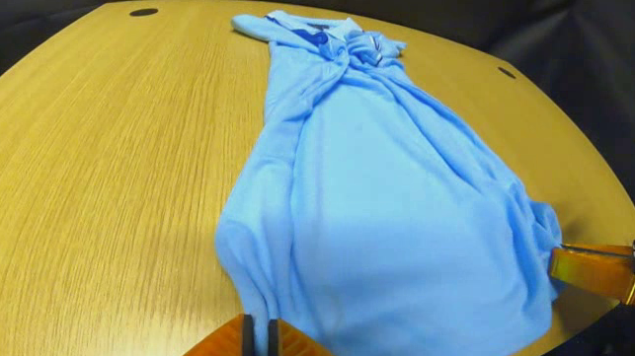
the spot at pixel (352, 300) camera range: 6in
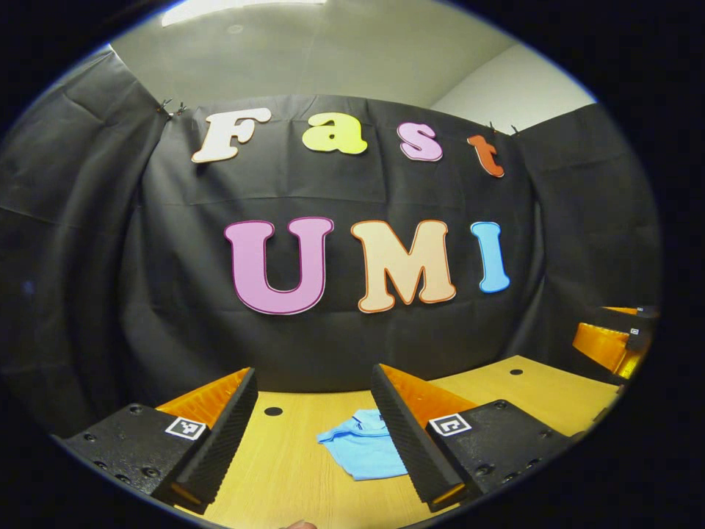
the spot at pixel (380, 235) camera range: 27in
